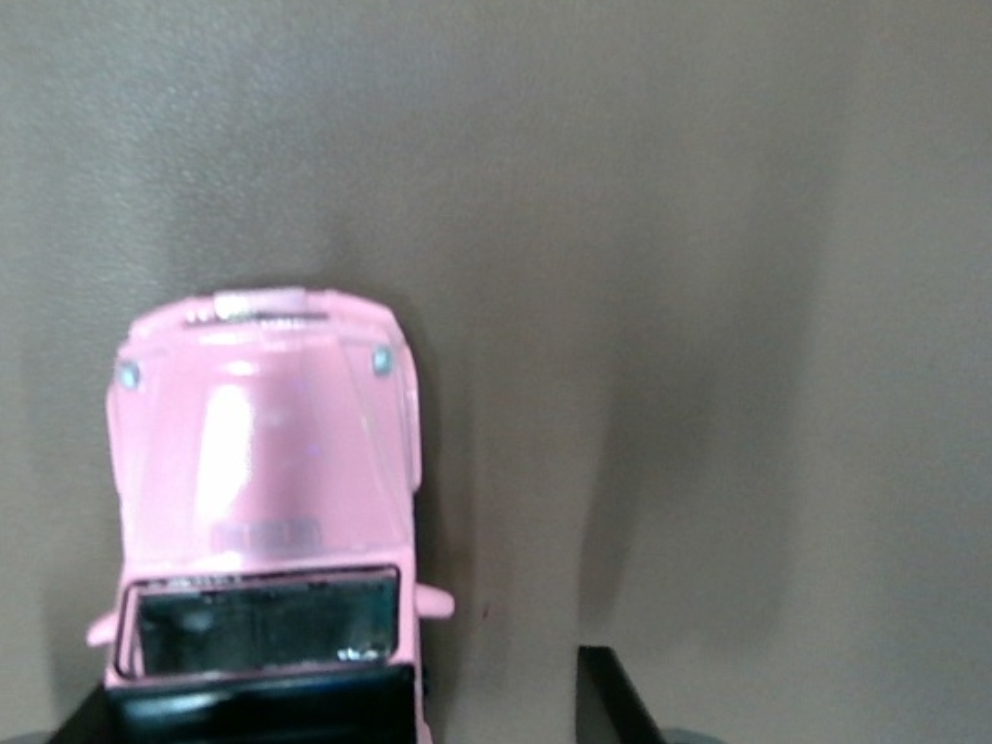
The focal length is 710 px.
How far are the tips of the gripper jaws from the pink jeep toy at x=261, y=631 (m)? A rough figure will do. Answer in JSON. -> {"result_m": 0.05}
